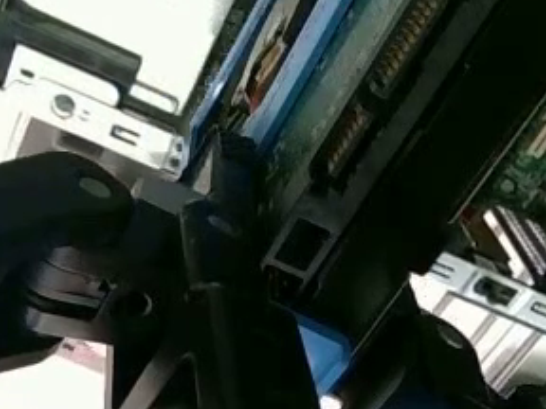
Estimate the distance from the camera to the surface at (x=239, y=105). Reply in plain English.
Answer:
That's 18.3 cm.
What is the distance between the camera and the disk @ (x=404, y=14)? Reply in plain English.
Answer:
11.2 cm or so.
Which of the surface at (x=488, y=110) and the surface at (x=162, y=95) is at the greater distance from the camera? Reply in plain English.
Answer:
My answer is the surface at (x=162, y=95).
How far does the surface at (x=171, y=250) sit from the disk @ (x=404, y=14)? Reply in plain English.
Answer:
About 5.0 cm, straight-line.
